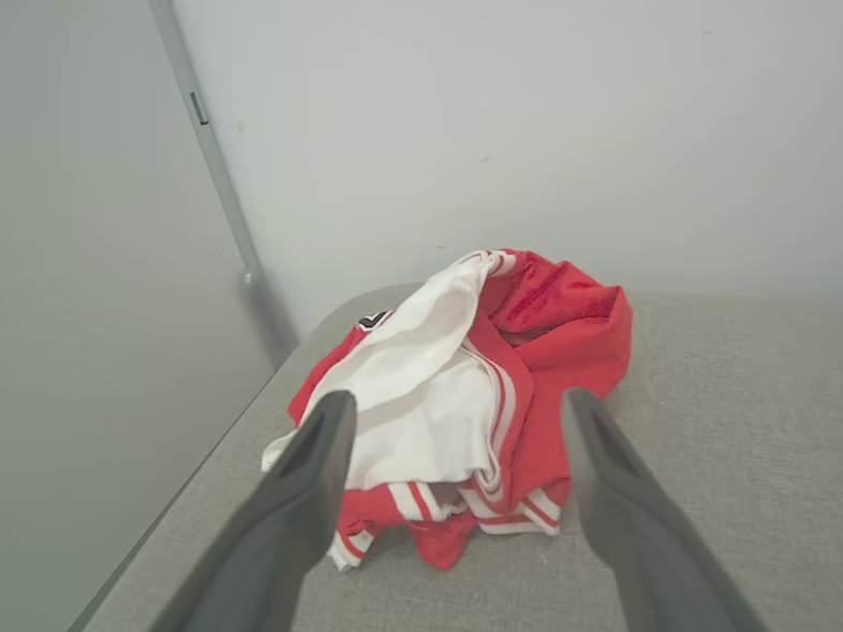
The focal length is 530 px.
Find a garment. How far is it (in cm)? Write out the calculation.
Location: (448, 416)
Edge pixels: (434, 275), (511, 534)
Size in pixels = sqrt((511 - 434)^2 + (534 - 275)^2) = 270 px
Real size: about 12.9 cm
Depth = focal length * real size / size in pixels = 530 * 12.9 / 270 = 25.3 cm
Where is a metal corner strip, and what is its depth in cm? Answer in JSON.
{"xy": [225, 180], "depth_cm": 67.0}
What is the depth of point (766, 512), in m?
0.247
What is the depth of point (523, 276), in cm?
29.6
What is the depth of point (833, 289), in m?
0.574
